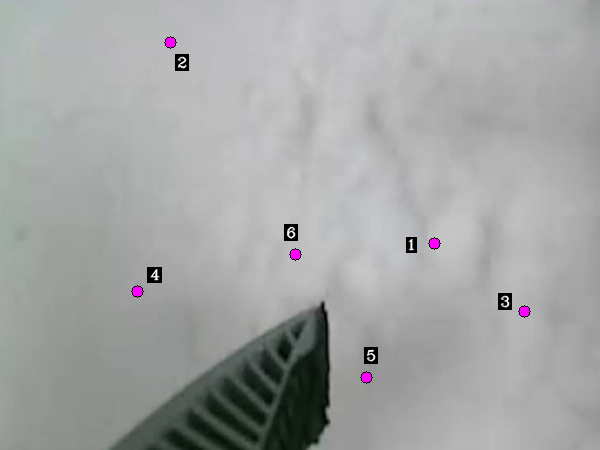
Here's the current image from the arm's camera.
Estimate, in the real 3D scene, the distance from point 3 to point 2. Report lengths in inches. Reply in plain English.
Just about 5 in.
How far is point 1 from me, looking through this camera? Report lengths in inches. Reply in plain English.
Roughly 7 in from the viewpoint.
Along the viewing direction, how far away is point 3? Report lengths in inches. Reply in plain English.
Roughly 7 in.
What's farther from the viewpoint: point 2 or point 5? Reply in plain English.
point 2
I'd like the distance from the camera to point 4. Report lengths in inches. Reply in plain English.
8 in.
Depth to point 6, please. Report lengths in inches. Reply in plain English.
The camera is 7 in from point 6.
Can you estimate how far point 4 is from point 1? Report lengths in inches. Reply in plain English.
About 3 in.
